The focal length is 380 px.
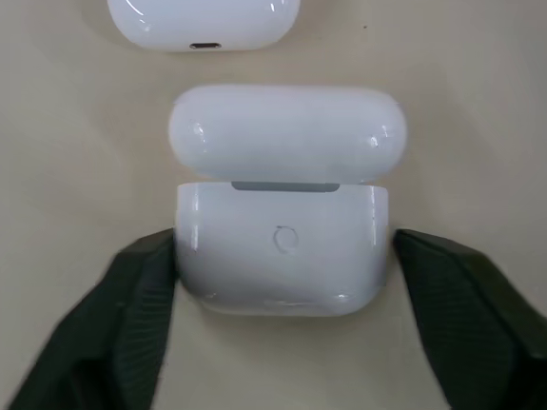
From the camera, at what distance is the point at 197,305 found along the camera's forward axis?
0.094 metres

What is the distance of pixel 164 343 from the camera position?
7.7 cm

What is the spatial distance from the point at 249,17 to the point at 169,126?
3.8 centimetres

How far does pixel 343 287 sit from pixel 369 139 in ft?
0.112

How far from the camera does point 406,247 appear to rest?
92 millimetres

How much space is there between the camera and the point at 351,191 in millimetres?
87

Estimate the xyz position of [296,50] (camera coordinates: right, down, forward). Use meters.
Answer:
(0.006, -0.042, 0.103)

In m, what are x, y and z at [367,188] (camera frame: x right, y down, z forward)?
(0.022, -0.004, 0.088)

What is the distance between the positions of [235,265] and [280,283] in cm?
1.1

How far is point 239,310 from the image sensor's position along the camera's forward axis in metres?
0.088

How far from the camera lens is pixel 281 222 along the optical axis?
8.6 centimetres

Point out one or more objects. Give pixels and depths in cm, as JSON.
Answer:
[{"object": "white case", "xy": [281, 258], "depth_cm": 8.6}]

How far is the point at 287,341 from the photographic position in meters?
0.092

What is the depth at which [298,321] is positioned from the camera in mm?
93

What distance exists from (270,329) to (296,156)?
1.74 inches
